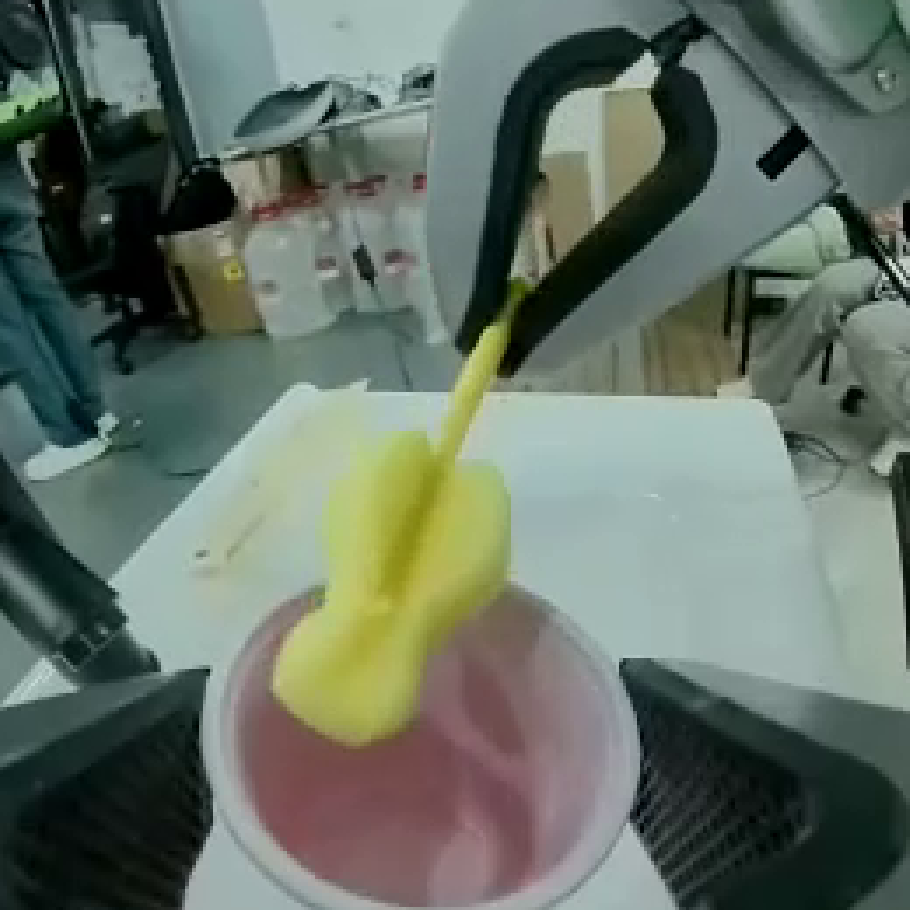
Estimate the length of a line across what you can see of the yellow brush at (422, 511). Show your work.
Real size ≈ 3.1 cm
Opposite edges: (355, 464), (507, 570)
Size in pixels = sqrt((507 - 355)^2 + (570 - 464)^2) = 185 px
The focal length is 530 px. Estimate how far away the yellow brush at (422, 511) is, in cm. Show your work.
Depth = focal length * real size / size in pixels = 530 * 3.1 / 185 = 8.9 cm
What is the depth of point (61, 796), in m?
0.043
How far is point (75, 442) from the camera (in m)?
1.569
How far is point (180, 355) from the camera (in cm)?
210.4
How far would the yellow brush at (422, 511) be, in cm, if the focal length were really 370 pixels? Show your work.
Depth = focal length * real size / size in pixels = 370 * 3.1 / 185 = 6.2 cm
